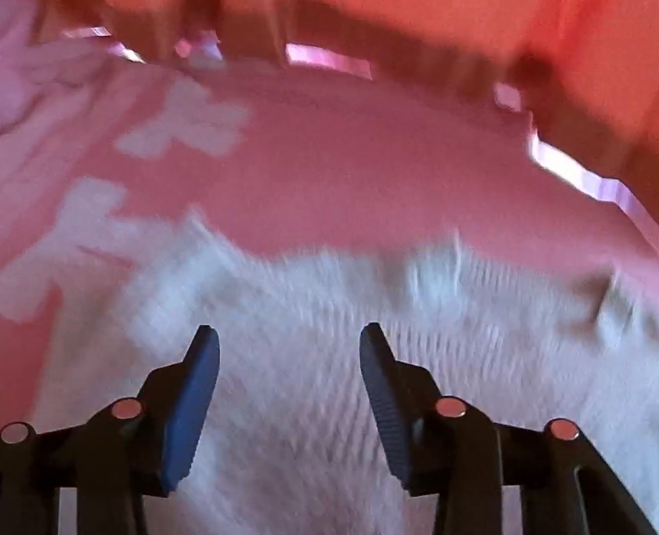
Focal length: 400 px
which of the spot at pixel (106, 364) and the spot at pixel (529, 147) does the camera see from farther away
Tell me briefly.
My answer is the spot at pixel (529, 147).
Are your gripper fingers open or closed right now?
My gripper fingers are open, with a gap between them.
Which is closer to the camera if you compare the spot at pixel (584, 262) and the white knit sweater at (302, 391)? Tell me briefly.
The nearer one is the white knit sweater at (302, 391).
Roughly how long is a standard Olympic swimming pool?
About 50 metres
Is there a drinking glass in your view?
No, there is no drinking glass in view.
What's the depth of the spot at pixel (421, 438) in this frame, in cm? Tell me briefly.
7.6 centimeters, roughly.
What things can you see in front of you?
I can see a pale ribbed knit item, a pink cloth with a lighter pattern, an orange-red hanging fabric, and my two dark gripper fingers.
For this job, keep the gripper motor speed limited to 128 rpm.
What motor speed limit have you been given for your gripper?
My gripper motor speed is limited to 128 rpm.
